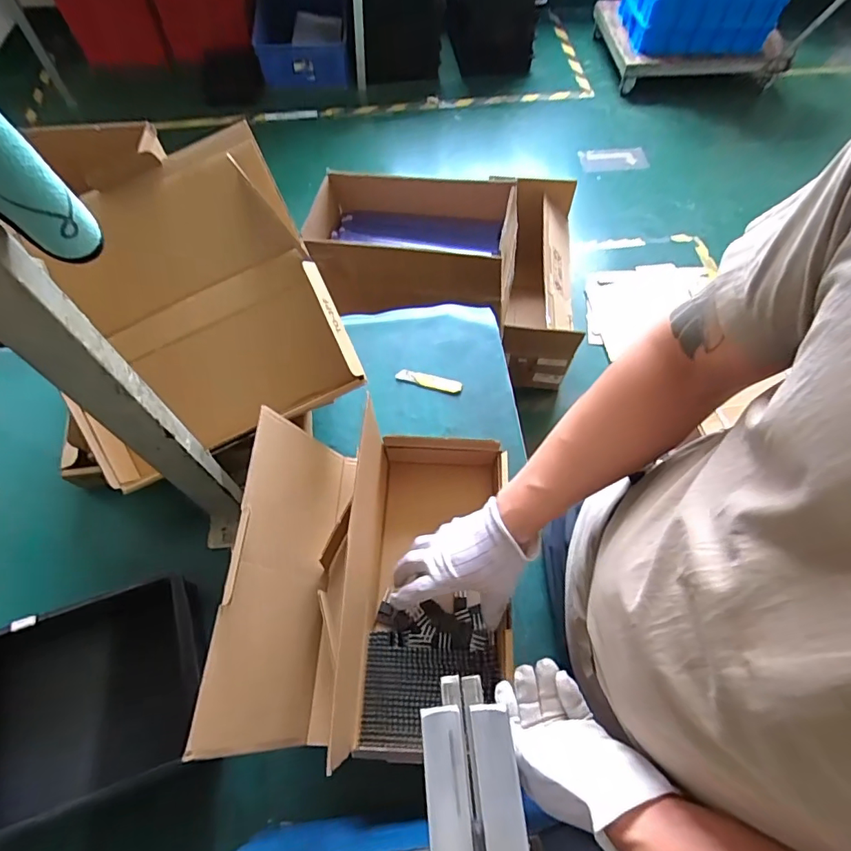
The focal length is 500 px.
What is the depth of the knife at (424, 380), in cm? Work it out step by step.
Opposite edges: (396, 374), (462, 390)
Physical span parallel to the image plane ≈ 10.9 cm
Span in pixels = √((462 - 396)² + (390 - 374)²) = 68 px
Depth = focal length · physical span / span in pixels = 500 · 10.9 / 68 = 80.1 cm
